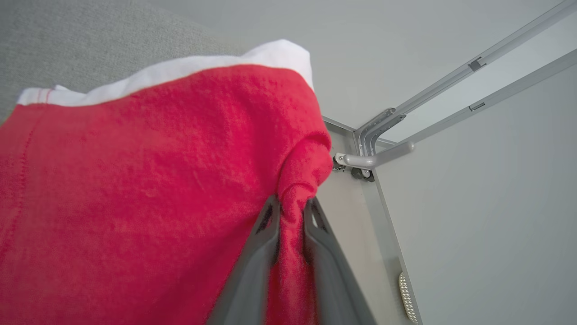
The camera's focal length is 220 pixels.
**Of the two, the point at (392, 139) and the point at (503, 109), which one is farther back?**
the point at (392, 139)

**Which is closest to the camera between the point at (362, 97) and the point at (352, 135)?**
the point at (362, 97)

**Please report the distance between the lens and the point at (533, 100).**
45.8 centimeters

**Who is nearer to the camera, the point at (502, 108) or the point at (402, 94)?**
the point at (502, 108)

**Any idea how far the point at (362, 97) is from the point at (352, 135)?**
24.1 centimeters

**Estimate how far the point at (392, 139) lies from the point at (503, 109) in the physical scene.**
42.1 centimeters

